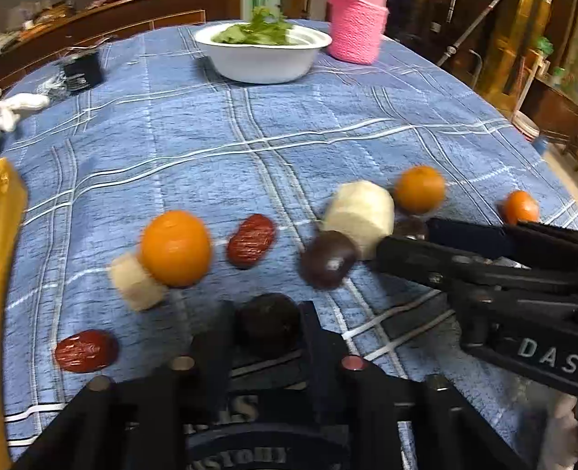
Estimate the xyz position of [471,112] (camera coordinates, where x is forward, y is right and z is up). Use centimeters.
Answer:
(29.9, 25.4, 16.7)

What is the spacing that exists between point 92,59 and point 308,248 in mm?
365

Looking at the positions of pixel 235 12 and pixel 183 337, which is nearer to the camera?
pixel 183 337

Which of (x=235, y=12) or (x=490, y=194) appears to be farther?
(x=235, y=12)

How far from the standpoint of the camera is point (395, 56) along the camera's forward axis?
397 millimetres

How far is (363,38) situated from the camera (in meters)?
0.312

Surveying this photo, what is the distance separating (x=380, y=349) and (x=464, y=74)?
89.03 inches

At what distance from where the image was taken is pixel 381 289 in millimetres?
139

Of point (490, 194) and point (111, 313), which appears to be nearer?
point (111, 313)

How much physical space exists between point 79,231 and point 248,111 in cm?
16.3

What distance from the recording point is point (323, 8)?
10.807ft

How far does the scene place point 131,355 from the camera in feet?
0.345

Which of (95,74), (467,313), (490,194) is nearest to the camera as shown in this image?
(467,313)

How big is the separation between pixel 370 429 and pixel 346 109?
25.5 cm

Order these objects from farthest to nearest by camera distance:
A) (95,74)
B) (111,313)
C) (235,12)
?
(235,12) > (95,74) > (111,313)

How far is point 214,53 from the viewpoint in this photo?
0.233m

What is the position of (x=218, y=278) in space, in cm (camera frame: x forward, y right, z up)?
(13.5, -3.5, -2.1)

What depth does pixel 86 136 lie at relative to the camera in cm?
19.1

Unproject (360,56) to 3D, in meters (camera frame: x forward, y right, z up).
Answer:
(0.335, 0.108, 0.254)

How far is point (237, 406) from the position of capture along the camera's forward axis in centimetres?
9.9

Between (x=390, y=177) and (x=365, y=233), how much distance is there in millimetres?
84

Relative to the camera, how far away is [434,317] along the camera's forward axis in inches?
5.14

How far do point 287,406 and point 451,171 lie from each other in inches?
8.64
